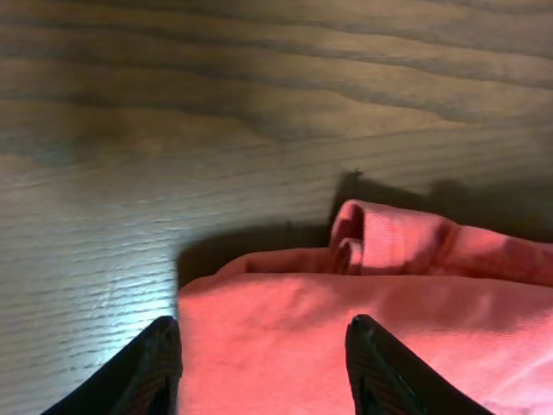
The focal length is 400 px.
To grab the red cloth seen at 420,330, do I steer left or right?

right

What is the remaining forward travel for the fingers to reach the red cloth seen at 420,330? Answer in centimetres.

3.8cm

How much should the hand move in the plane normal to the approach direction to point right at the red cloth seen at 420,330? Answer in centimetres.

right 5.8cm and down 3.6cm

